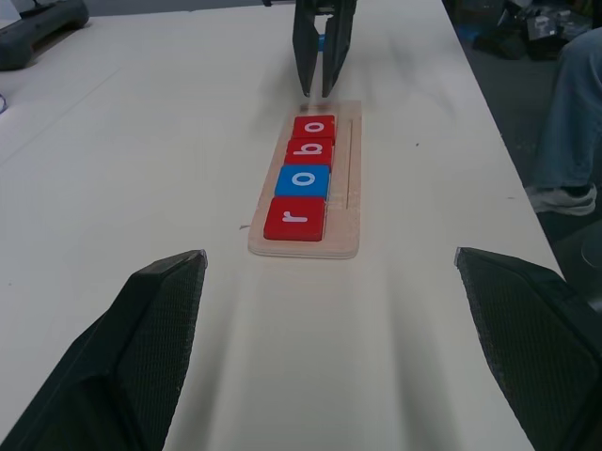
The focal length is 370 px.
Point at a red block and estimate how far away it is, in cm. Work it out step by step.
Location: (295, 218)
Endpoints: (266, 218), (324, 219)
Span in the image = sqrt((324 - 266)^2 + (219 - 218)^2) = 58 px
Actual span: about 3.2 cm
Depth = focal length * actual span / span in the image = 370 * 3.2 / 58 = 20.4 cm
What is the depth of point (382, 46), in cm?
39.4
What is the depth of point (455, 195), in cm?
21.7
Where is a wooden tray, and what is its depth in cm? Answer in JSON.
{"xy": [340, 243], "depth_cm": 19.3}
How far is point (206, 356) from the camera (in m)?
0.158
